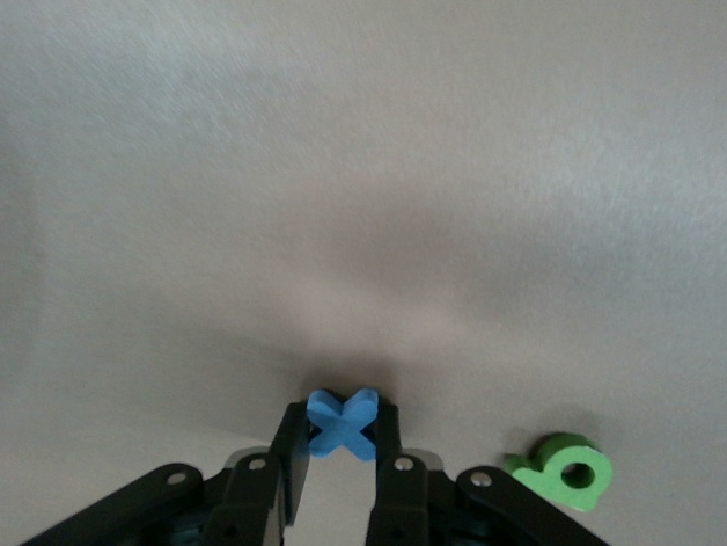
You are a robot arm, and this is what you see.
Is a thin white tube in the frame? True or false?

false

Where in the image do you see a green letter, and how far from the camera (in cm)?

(567, 471), 16.0cm

